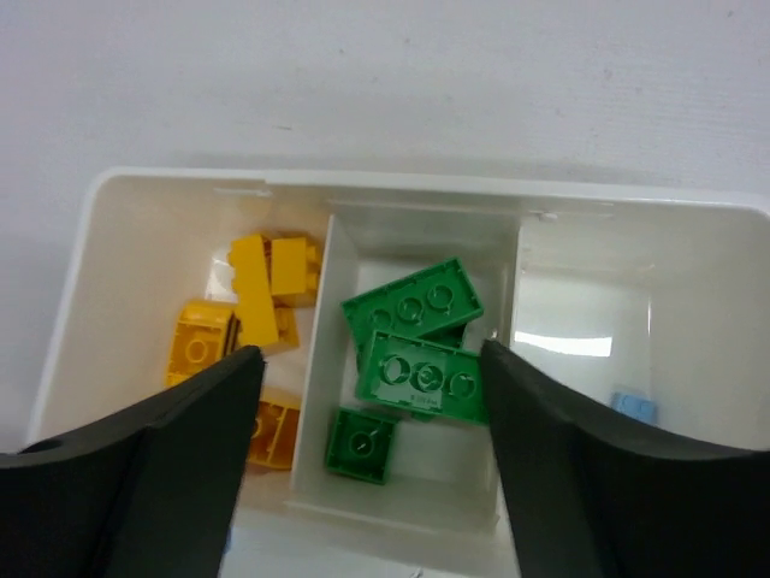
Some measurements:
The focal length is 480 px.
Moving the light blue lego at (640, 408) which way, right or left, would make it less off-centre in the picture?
left

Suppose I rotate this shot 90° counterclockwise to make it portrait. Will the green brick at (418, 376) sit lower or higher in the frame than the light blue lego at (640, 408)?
lower

